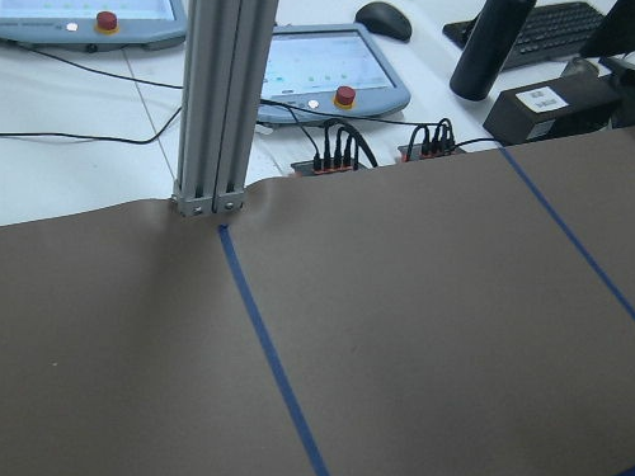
**Question:** Depth of the point at x=259, y=236 from the viewer? Report lengths in centimetres. Number only.
**Answer:** 59.2

**Question:** Estimate how far from the lens the point at x=440, y=422 is. Report lengths in centimetres. Number only.
**Answer:** 50.4

**Question:** Which is the more faraway one, the point at x=301, y=298 or the point at x=17, y=156?
**Answer:** point at x=17, y=156

**Question:** Which of these two is further from the camera: the point at x=241, y=244, the point at x=563, y=260?
**Answer:** point at x=563, y=260

